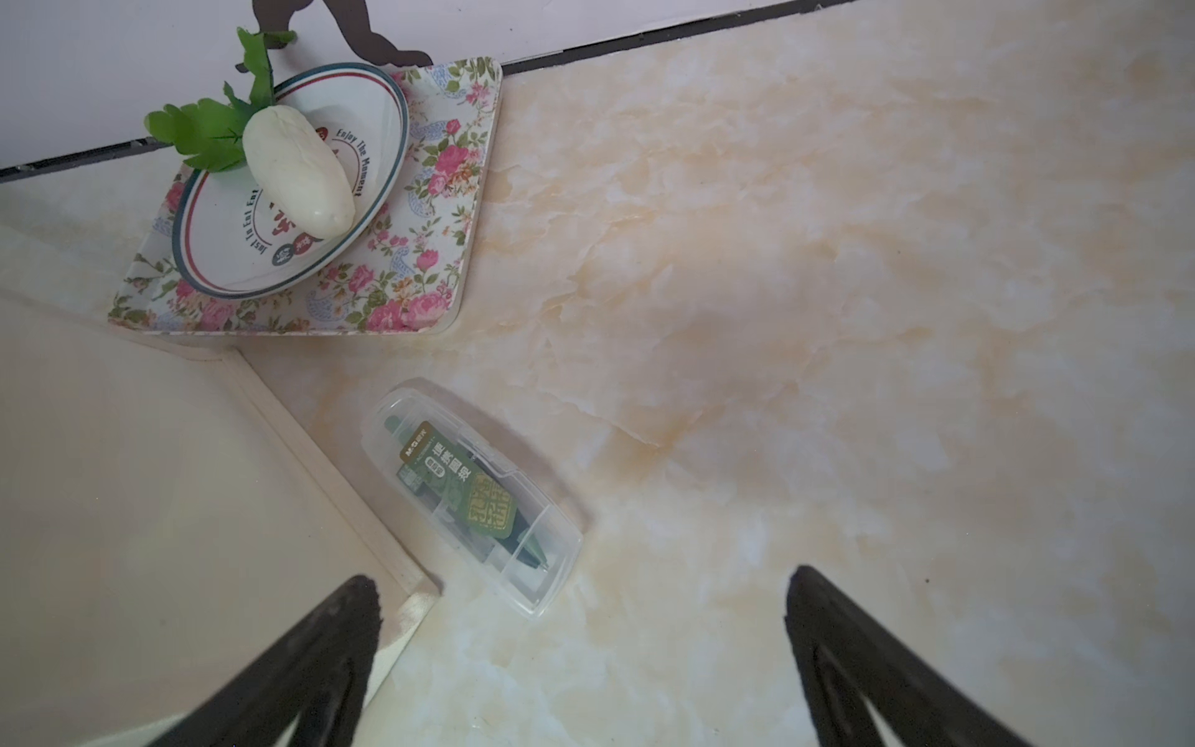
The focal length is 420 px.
### What's your best estimate of how long the white radish is, in inches?
4.2 inches

### From this photo, how wide is the white radish, in inches?
2.0 inches

### Estimate the real-world distance between the floral tray at pixel (392, 286) and the rimmed plate at pixel (243, 253). Report lengths in inches.
5.4 inches

